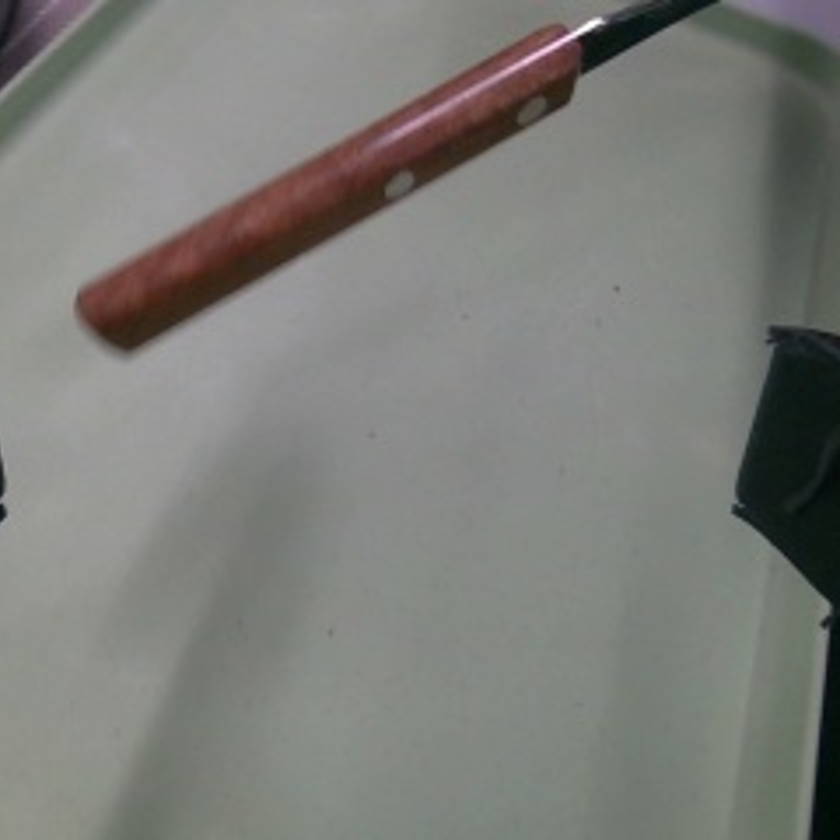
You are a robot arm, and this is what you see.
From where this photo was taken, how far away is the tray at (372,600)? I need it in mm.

184 millimeters

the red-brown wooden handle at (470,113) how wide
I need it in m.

0.013 meters

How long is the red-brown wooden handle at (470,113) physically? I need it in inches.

3.8 inches

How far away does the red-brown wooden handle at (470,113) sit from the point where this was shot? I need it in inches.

5.2 inches

